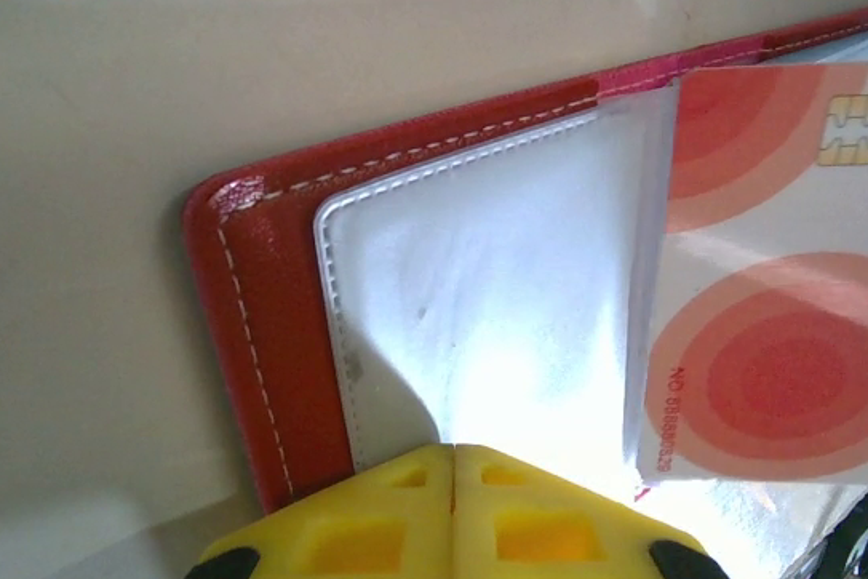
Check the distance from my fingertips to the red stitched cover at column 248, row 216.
Approximately 5.3 centimetres.
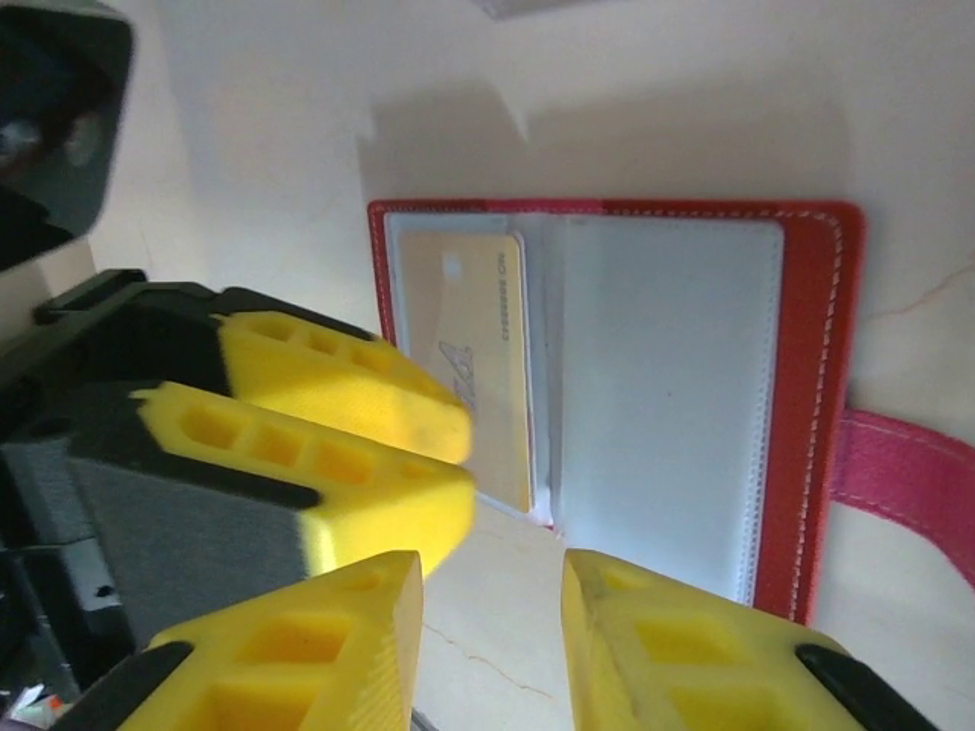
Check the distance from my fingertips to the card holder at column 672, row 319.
Approximately 7.9 centimetres.
